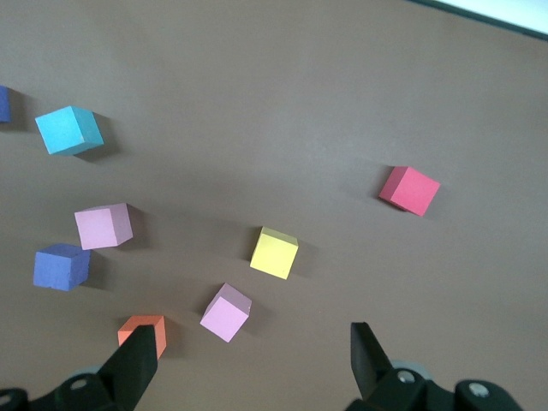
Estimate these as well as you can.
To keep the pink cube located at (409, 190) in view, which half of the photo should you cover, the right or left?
left
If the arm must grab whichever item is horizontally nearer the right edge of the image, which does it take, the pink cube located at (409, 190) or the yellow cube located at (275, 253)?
the pink cube
